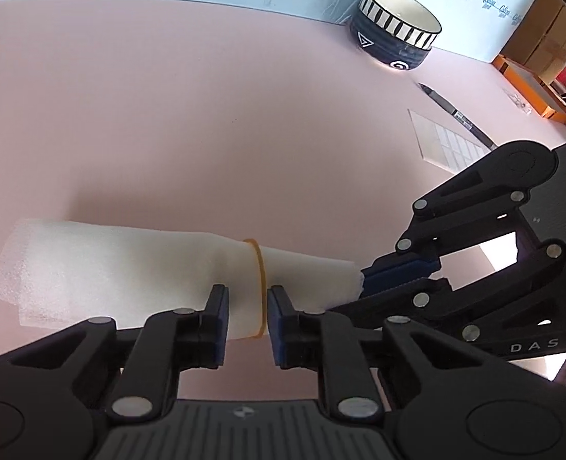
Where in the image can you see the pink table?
[140,100]

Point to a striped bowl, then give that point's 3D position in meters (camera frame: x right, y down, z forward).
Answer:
[397,28], at (0.143, -0.237, 0.403)

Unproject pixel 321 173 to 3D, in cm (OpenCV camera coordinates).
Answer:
(2.9, -4.1, 28.4)

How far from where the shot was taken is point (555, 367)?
27.6 cm

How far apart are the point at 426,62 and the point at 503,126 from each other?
0.164 m

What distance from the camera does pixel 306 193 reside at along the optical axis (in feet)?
0.870

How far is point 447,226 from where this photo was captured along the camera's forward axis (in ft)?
0.570

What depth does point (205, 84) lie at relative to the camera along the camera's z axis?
295mm

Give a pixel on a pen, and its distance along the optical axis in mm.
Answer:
[454, 113], 458 mm

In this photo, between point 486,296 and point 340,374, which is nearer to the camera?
point 340,374

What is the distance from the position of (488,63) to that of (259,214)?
2.776 feet

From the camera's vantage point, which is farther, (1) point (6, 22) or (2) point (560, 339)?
(1) point (6, 22)

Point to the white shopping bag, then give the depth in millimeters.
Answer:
(140, 275), 147 millimeters

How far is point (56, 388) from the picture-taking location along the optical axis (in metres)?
0.059

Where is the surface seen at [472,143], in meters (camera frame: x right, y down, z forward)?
(0.239, -0.103, 0.435)

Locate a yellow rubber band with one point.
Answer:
(262,280)

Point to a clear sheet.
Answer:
[449, 141]

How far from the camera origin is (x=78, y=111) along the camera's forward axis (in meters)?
0.228

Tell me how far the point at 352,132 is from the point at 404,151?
59 millimetres

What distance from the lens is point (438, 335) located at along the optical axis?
9.5 cm

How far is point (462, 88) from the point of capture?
549mm

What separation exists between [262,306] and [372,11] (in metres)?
0.400
